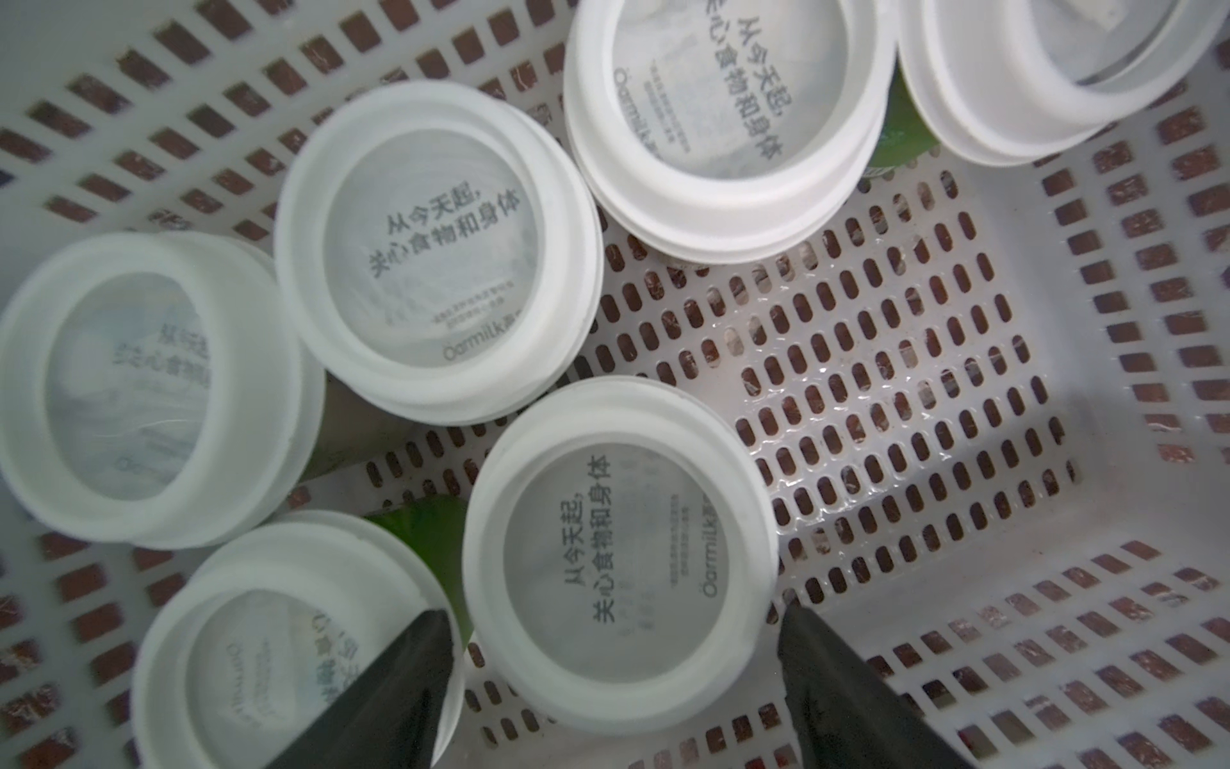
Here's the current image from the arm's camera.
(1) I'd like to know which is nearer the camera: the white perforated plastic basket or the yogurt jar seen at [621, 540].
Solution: The yogurt jar
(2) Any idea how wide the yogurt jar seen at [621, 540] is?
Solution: About 6.5 cm
